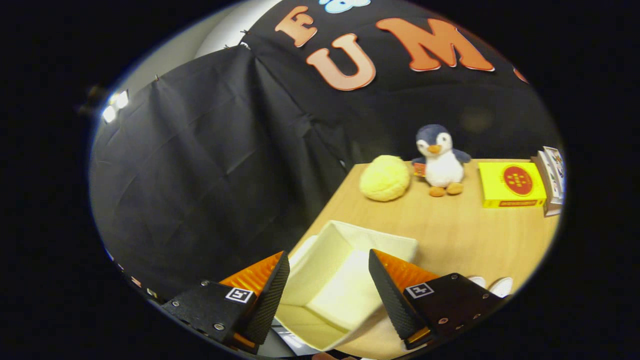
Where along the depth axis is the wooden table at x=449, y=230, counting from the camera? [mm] 311 millimeters.
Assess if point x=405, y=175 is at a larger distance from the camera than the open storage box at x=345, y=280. Yes.
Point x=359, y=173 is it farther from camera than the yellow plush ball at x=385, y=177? Yes.
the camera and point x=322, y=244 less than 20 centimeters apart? No.
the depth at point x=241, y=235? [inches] 27.1 inches.
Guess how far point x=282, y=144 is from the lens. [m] 0.827 meters.
